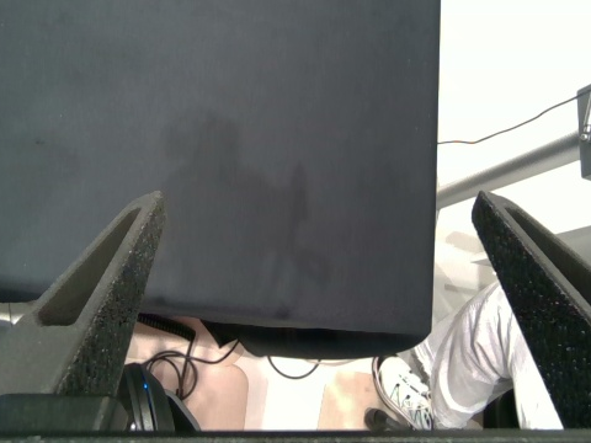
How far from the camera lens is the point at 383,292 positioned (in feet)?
1.225

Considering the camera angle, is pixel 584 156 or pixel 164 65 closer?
pixel 164 65

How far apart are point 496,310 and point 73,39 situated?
2.543 feet

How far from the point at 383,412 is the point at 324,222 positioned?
0.898 m

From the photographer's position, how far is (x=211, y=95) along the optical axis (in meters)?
0.358

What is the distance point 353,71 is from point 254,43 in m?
0.105

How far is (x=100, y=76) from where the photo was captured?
330mm

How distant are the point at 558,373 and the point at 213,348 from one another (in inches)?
38.75

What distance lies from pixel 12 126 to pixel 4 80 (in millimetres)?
39

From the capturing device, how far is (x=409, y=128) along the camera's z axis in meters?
0.415

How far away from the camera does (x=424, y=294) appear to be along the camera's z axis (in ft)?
1.264

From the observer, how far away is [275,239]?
0.351 metres

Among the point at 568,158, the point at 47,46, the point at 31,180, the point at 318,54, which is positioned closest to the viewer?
the point at 31,180

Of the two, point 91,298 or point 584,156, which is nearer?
point 91,298

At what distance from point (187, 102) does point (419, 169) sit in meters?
0.234

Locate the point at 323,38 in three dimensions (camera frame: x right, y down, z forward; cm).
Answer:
(2.8, -18.6, 40.6)

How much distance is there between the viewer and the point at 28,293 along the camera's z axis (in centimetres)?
28.6

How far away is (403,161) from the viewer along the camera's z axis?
15.96 inches

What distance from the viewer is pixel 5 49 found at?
0.310 metres

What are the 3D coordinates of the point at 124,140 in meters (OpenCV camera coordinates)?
(-0.142, -0.067, 0.326)

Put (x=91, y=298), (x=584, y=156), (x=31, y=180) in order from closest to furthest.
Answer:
(x=91, y=298) < (x=31, y=180) < (x=584, y=156)

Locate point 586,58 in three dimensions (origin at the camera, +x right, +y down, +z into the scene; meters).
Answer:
(0.449, -0.252, 0.628)

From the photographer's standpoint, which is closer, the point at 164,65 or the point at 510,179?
the point at 164,65
